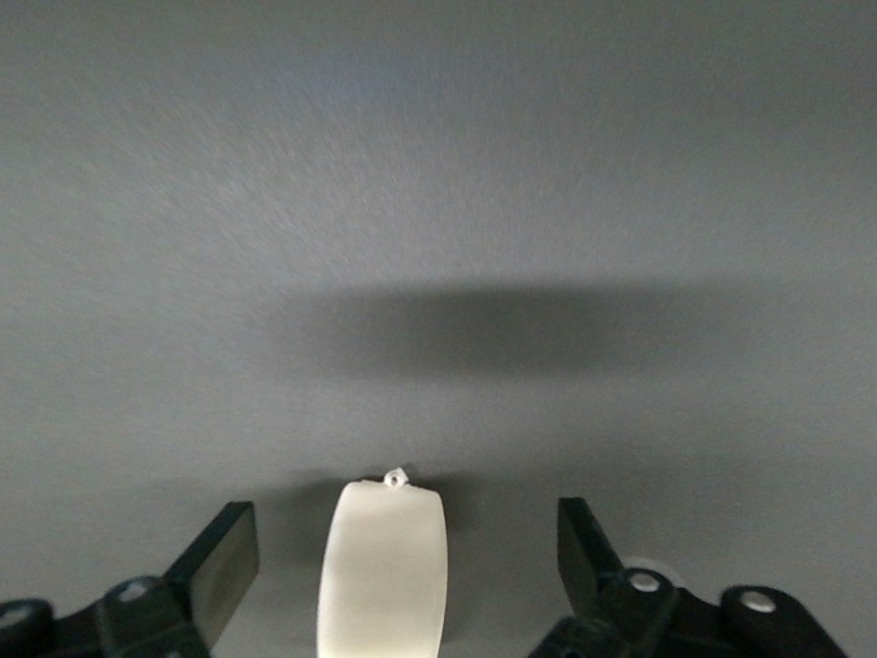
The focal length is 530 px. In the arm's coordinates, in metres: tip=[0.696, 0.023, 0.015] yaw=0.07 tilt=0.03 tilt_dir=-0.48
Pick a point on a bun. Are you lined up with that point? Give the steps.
Bun: at (387, 575)
Going straight down, the gripper lands at: (409, 535)
Gap right in the picture ≈ -0.006 m
Gap up in the picture ≈ -0.005 m
Picture right, in the arm's axes = (cos(yaw), sin(yaw)) = (cos(0.07), sin(0.07)) = (0.998, 0.070)
Picture up, in the arm's axes = (-sin(yaw), cos(yaw)) = (-0.070, 0.998)
Move = gap right * picture right + gap up * picture up = -0.006 * (0.998, 0.070) + (-0.005) * (-0.070, 0.998) = (-0.006, -0.005) m
New position = tip + move = (0.696, 0.023) + (-0.006, -0.005) = (0.690, 0.018) m
Distance to move = sqrt((-0.006)^2 + (-0.005)^2) = 0.008 m
Lined up (within 0.02 m)? 0.008 < 0.02, so yes
